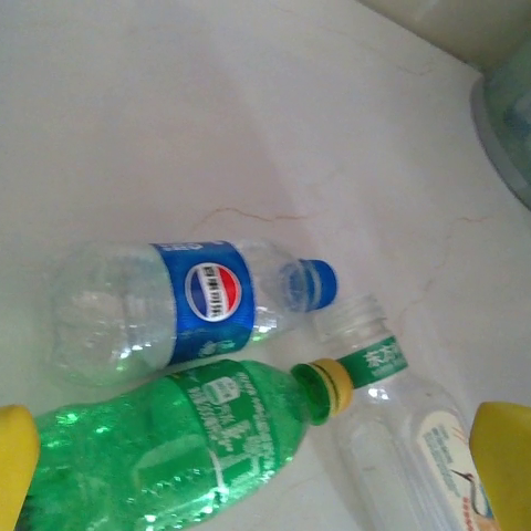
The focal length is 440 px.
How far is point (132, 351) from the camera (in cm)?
17.0
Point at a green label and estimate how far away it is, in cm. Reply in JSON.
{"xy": [220, 389], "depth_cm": 17.8}
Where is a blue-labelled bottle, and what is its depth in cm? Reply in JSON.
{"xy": [139, 309], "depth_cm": 17.4}
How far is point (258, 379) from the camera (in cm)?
18.9
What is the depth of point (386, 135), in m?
0.390
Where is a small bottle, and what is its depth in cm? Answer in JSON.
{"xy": [401, 434], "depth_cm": 22.0}
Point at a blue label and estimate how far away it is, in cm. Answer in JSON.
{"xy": [211, 281], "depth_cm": 19.2}
